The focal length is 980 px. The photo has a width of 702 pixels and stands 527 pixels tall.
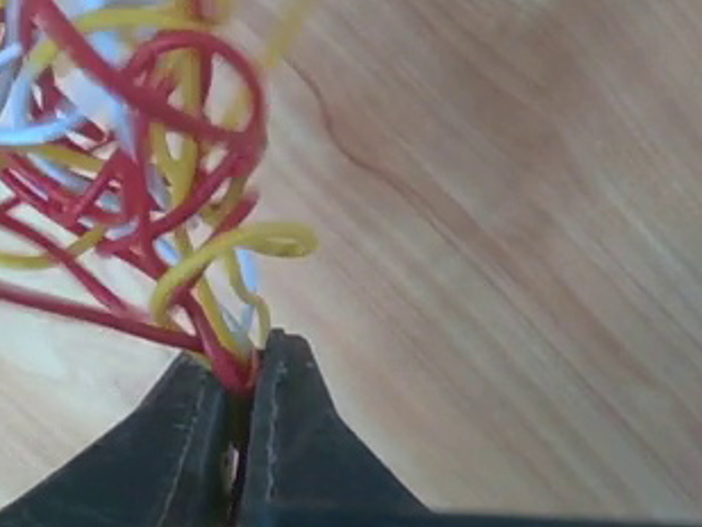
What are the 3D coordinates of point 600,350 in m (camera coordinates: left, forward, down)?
(-0.048, 0.195, 0.017)

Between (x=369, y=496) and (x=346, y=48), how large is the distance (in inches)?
4.80

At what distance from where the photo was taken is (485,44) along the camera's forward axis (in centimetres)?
18.6

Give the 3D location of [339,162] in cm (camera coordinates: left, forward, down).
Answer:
(0.3, 19.5, -2.0)

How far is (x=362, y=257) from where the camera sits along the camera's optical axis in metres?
0.198

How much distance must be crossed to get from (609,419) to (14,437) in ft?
0.423

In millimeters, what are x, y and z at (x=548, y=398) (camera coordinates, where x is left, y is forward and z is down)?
(-39, 198, 27)

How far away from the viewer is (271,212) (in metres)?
0.198

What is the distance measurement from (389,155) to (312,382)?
0.082 meters

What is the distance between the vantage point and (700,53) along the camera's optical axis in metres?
0.182

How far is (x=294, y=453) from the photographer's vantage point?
9.5cm

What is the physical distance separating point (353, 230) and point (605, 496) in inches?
2.89

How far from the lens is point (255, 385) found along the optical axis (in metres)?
0.118

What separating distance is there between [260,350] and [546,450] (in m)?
0.088

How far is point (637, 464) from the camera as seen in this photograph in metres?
0.198

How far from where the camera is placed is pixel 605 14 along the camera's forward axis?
0.600 feet

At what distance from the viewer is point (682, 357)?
0.193 meters
